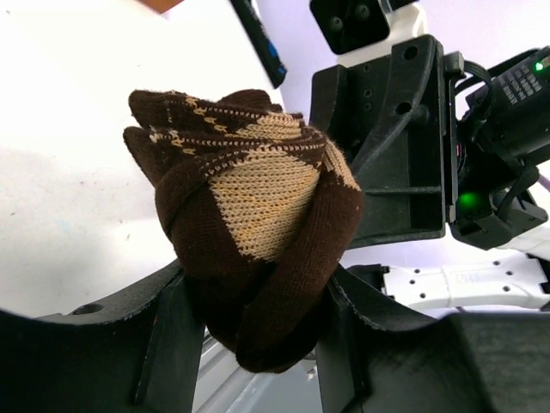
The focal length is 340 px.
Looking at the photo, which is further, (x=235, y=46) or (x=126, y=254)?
(x=235, y=46)

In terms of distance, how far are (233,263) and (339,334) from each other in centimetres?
3.4

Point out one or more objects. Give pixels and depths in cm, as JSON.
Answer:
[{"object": "socks", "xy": [253, 227], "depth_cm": 9.3}]

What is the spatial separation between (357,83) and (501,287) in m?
0.37

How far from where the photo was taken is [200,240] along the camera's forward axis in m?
0.09

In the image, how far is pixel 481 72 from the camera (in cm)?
20.0

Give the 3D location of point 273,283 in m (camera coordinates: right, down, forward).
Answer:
(0.000, 0.021, 0.095)

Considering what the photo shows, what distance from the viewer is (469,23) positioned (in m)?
0.66

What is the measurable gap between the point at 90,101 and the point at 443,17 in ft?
2.32

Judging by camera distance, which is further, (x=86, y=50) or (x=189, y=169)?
(x=86, y=50)

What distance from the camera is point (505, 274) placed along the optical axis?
1.402ft

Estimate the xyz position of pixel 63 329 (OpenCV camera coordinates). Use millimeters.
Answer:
(-28, 16, 44)

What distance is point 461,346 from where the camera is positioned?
3.3 centimetres

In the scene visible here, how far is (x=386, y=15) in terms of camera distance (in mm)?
196

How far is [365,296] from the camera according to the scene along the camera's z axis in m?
0.09

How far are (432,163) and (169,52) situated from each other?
354mm

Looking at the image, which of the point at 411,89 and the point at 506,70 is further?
the point at 506,70

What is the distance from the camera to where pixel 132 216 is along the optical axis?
291 millimetres
